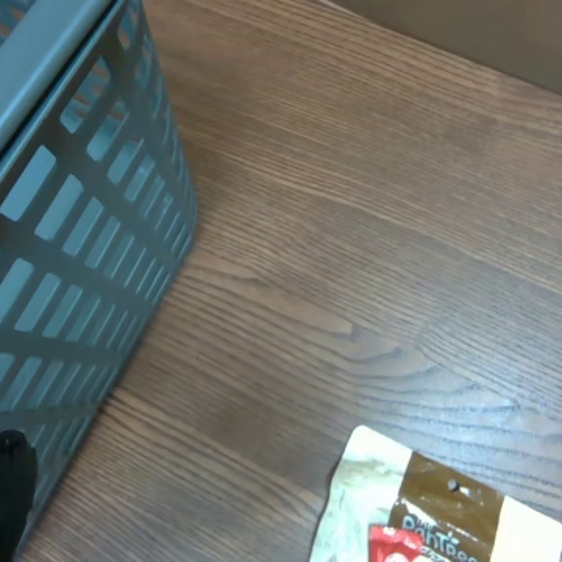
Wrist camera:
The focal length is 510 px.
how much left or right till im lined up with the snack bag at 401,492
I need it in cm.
right by 7.2 cm
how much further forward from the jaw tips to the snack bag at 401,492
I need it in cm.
about 17.9 cm
